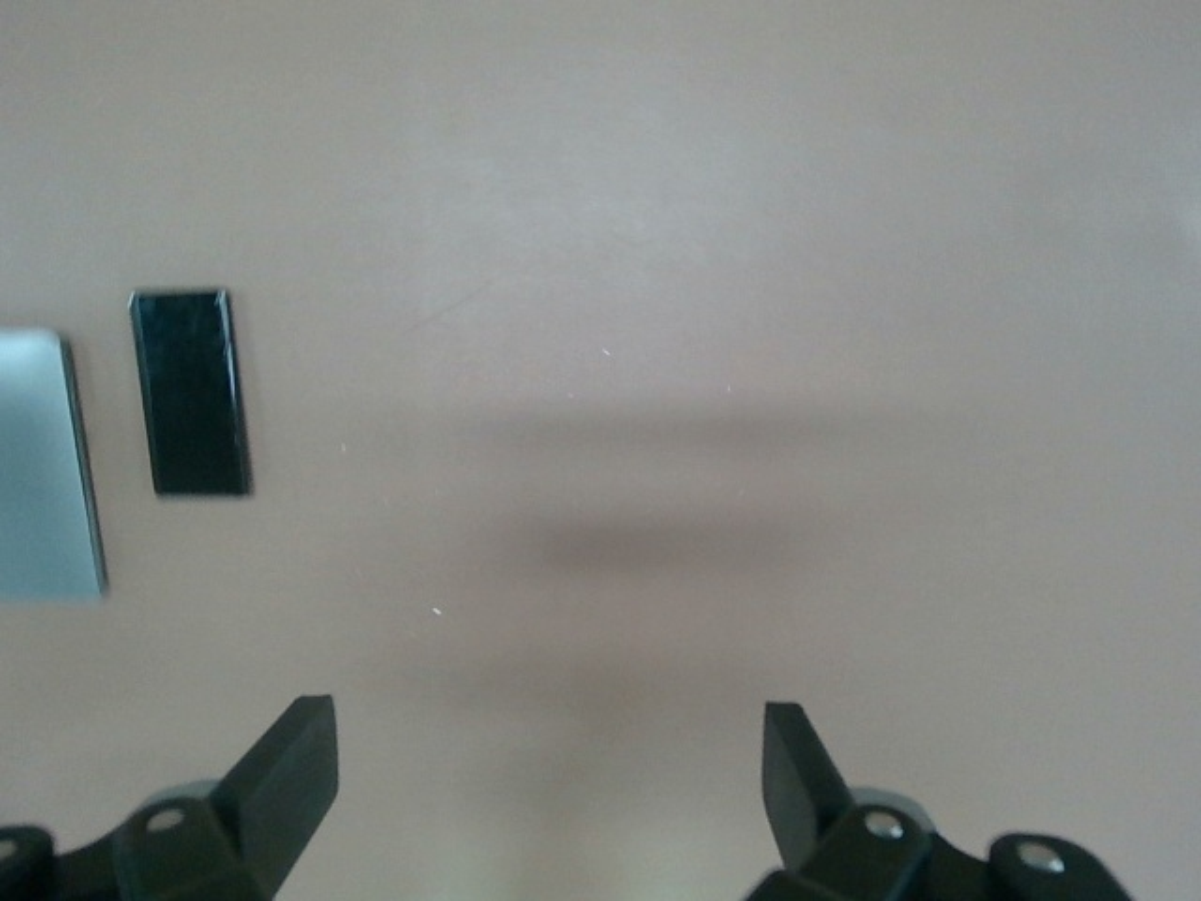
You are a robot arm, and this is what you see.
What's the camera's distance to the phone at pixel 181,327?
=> 0.541 m.
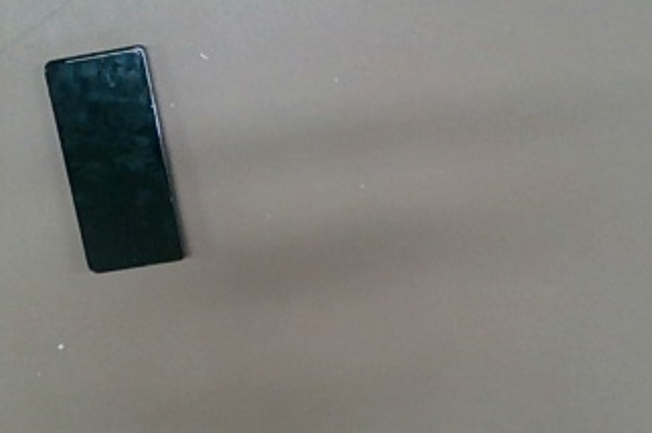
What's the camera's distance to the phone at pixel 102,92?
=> 0.554 m.
